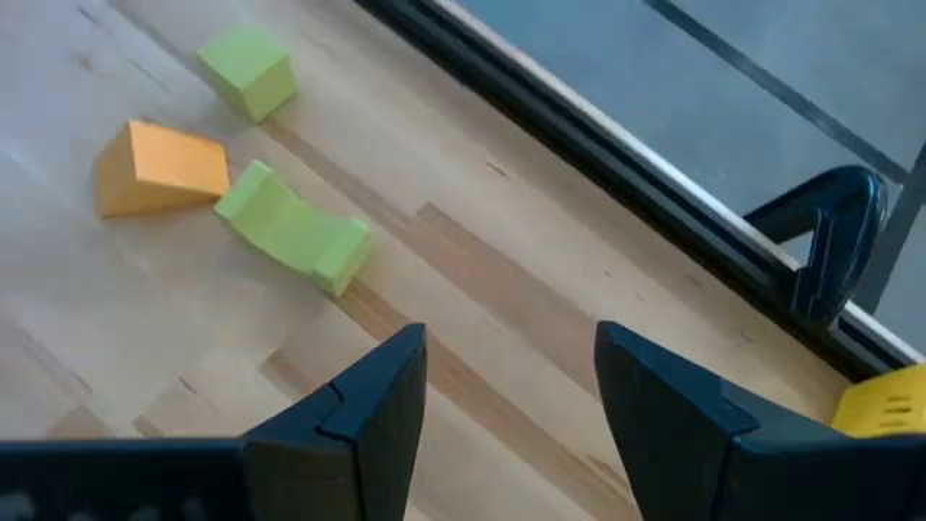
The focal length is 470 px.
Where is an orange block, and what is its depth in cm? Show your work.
Position in the image: (159, 165)
Edge pixels: (155, 125), (163, 209)
Apparent size = √((163 − 155)² + (209 − 125)²) = 84 px
True size ≈ 3.8 cm
Distance = focal length × true size ÷ apparent size = 470 × 3.8 ÷ 84 = 21.3 cm
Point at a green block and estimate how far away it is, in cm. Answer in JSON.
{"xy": [246, 60], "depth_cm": 22.0}
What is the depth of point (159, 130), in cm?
21.0
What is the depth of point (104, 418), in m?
0.193
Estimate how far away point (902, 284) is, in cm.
138.3
